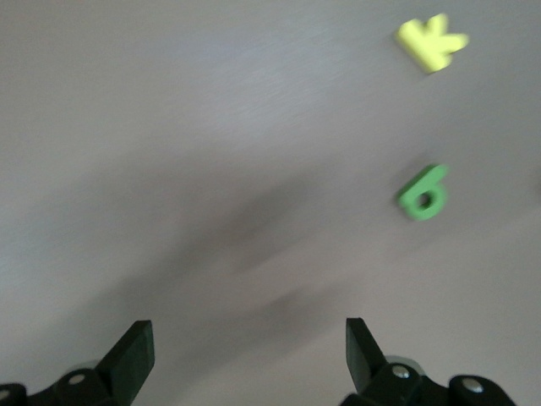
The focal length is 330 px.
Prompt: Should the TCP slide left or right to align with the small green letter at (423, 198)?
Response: right

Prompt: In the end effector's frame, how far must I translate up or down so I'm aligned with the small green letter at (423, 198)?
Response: 2.3 in up

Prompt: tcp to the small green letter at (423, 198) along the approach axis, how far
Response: 1.8 in

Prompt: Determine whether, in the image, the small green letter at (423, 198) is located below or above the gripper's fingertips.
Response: above

